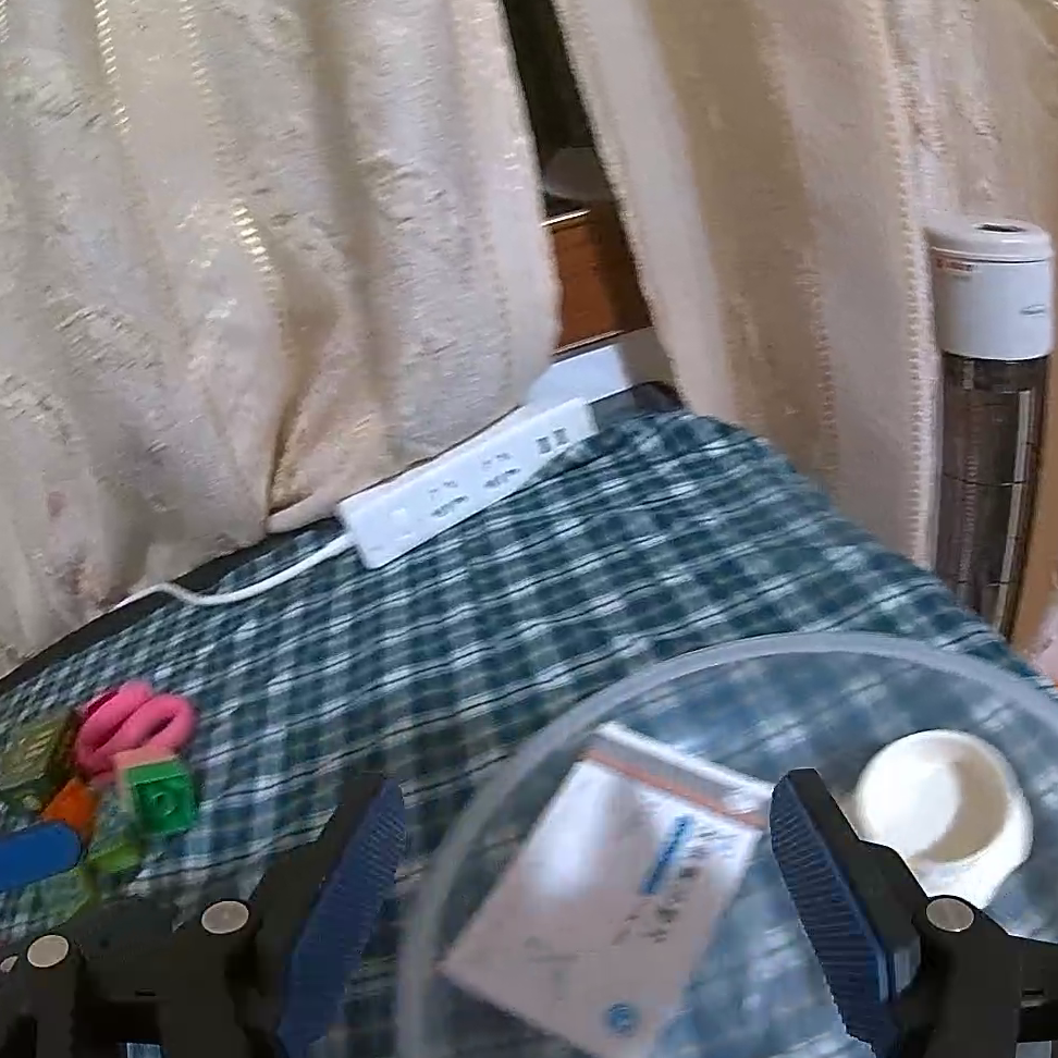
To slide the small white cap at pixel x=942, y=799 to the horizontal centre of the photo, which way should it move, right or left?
left

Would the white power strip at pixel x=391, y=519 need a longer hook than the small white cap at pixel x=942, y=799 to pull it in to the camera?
yes

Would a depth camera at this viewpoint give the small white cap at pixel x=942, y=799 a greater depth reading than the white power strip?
no

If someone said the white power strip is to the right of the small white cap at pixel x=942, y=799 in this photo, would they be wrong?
yes

